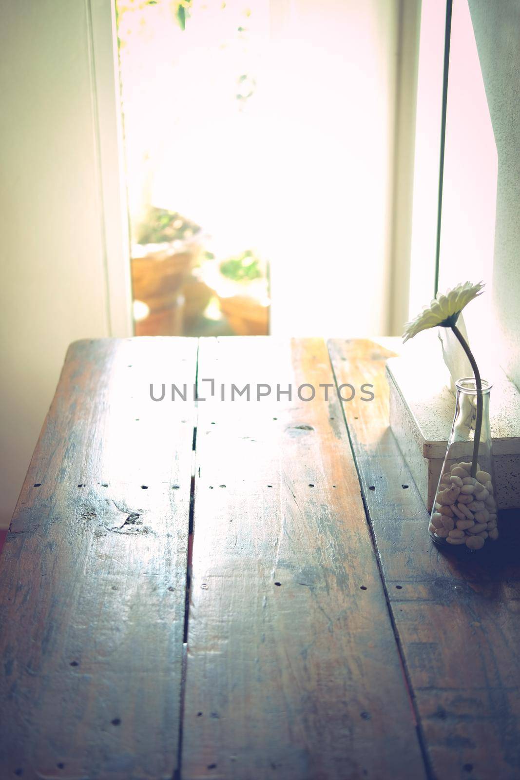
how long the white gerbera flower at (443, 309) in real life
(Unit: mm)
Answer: 88 millimeters
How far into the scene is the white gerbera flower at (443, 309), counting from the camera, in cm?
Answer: 111.1 centimeters
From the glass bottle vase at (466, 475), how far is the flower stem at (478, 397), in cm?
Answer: 7.3 centimeters
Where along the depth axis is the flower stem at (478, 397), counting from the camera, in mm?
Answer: 1107 millimeters
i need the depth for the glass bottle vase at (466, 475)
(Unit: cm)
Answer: 111.9 centimeters
